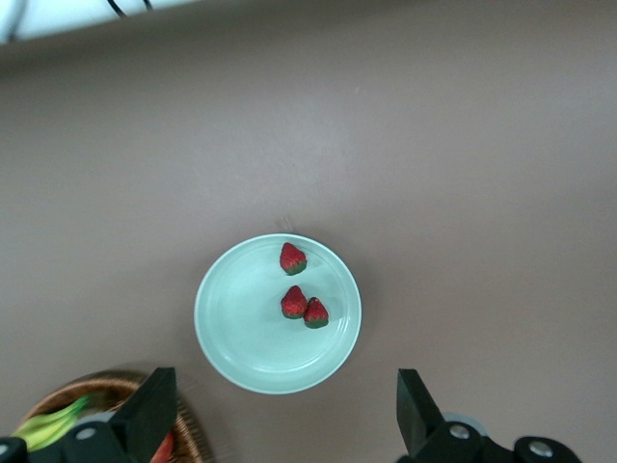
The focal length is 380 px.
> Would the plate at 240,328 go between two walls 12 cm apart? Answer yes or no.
No.
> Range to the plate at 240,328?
Looks like 465 mm.
